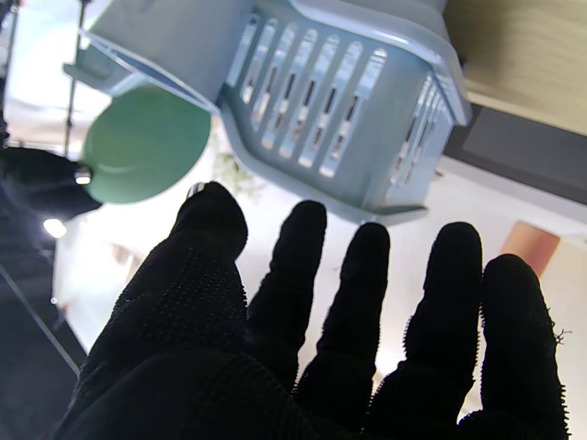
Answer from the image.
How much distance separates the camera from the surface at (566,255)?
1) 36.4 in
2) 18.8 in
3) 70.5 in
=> 2)
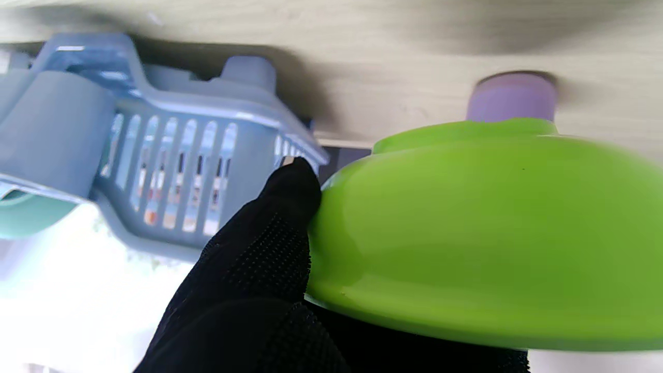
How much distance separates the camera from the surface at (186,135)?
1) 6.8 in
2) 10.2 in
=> 2)
